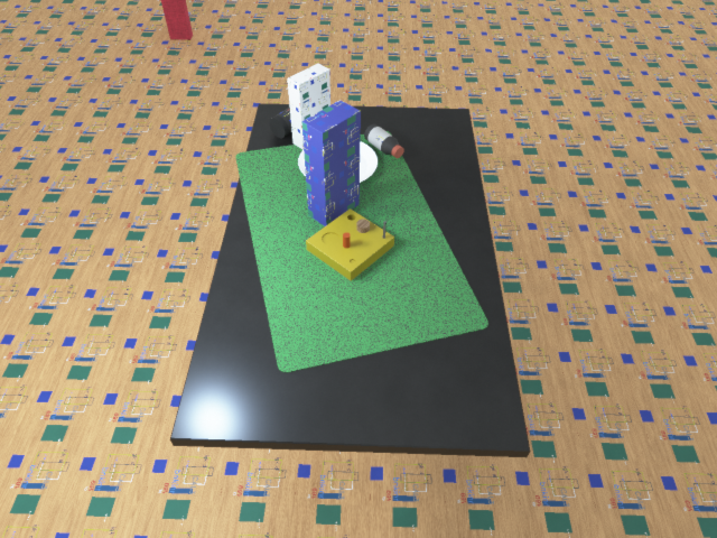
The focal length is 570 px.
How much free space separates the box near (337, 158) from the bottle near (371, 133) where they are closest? about 172 mm
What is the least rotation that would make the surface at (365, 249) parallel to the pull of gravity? about 89 deg
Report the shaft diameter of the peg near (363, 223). about 28 mm
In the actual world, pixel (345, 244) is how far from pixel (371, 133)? about 395 mm
